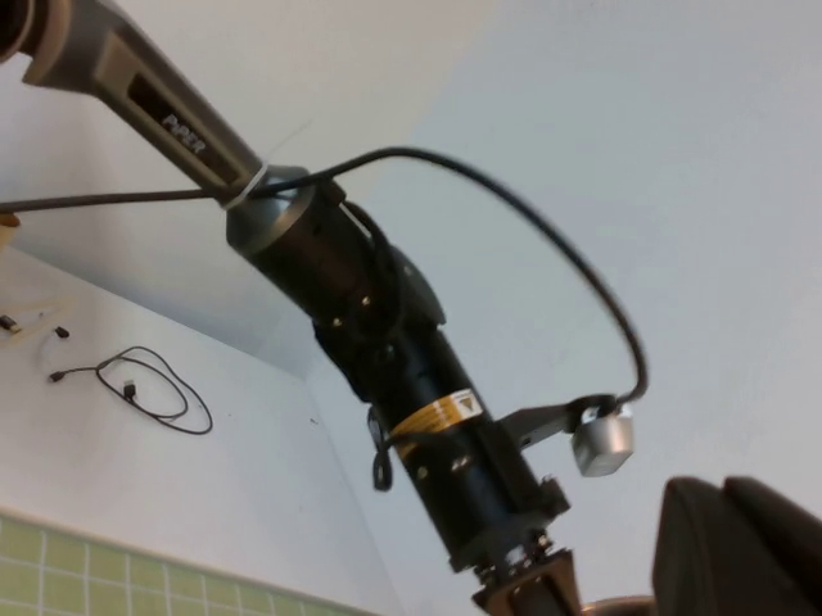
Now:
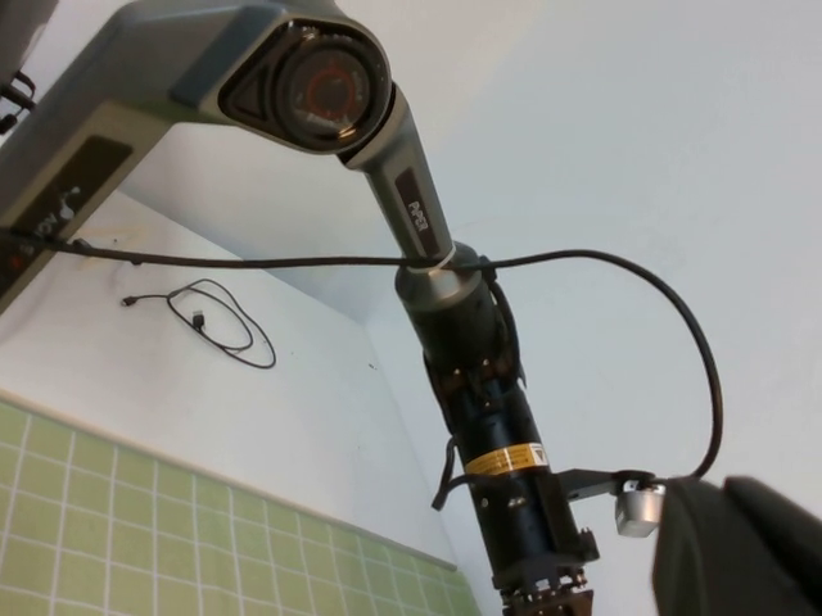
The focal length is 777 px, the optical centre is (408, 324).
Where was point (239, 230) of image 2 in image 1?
[171, 293]
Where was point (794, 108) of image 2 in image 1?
[693, 156]
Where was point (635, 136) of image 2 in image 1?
[550, 186]
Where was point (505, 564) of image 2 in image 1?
moved
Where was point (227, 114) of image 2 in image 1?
moved
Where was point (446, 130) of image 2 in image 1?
[373, 184]
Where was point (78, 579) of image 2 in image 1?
out of view
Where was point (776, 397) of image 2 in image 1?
[695, 434]
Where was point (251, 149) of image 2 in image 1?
[178, 213]
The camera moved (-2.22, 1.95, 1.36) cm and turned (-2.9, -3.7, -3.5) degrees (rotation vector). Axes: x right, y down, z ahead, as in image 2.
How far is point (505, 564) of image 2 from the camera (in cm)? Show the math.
Same point in image 1: it moved, so can't triangulate
Depth ≈ 46.5 cm
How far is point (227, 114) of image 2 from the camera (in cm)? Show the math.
Same point in image 1: it moved, so can't triangulate
Depth ≈ 36.1 cm
